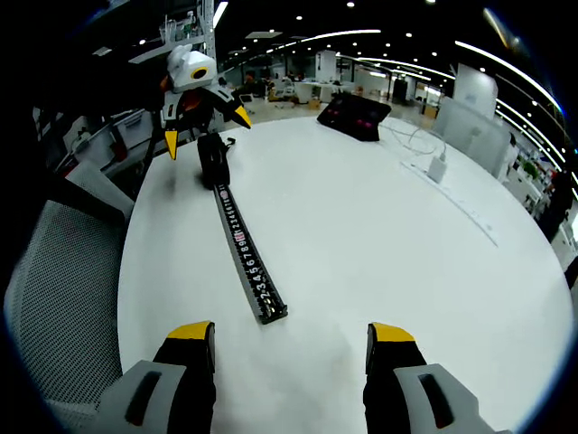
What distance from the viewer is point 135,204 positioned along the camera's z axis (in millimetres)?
297

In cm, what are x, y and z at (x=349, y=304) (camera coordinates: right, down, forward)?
(5.6, 6.9, 16.3)

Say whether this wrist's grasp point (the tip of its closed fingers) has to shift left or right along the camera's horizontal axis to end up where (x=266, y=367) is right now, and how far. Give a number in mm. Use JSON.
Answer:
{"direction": "left", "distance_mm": 23}

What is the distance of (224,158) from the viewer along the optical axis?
0.30m

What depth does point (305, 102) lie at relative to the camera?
3.74 meters

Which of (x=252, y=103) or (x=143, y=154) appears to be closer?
(x=143, y=154)

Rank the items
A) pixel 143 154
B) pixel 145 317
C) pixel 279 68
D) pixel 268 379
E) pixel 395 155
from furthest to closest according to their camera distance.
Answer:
pixel 279 68 → pixel 143 154 → pixel 395 155 → pixel 145 317 → pixel 268 379

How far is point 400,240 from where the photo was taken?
21.3cm

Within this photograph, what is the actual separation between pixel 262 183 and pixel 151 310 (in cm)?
24.1

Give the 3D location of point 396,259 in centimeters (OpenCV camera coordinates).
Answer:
(12.1, 3.4, 19.4)

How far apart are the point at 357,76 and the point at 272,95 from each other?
247.1 centimetres

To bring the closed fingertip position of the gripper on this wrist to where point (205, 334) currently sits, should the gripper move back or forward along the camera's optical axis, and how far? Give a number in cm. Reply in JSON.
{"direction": "back", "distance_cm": 4.4}

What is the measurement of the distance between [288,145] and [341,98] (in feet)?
1.11

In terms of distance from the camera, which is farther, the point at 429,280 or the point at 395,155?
the point at 395,155

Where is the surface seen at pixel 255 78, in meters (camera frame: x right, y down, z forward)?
(-0.942, -4.080, 3.869)

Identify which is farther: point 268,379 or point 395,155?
point 395,155

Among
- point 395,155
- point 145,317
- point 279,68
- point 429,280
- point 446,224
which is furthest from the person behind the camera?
point 279,68

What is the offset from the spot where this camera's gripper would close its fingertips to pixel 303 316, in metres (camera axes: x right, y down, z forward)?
(0.008, 0.014, 0.032)

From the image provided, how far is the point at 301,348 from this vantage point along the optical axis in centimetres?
13.7

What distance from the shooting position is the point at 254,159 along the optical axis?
0.36 m

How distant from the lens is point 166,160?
42.8cm

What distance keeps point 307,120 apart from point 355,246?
54.2 centimetres

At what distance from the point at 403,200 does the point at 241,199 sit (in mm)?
254

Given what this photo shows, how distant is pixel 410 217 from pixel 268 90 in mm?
5107

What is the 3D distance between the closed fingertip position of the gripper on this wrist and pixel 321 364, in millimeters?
51

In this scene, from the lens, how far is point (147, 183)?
1.151 feet

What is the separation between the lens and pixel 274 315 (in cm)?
15.2
